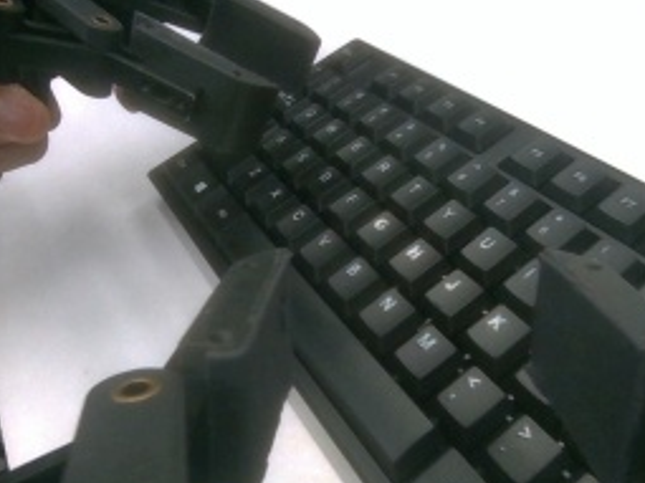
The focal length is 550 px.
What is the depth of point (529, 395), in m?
0.143
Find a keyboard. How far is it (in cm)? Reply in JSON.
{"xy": [418, 193], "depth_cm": 19.8}
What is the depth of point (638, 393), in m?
0.069
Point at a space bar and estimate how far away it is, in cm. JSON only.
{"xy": [393, 426], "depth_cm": 14.7}
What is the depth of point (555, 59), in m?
0.266
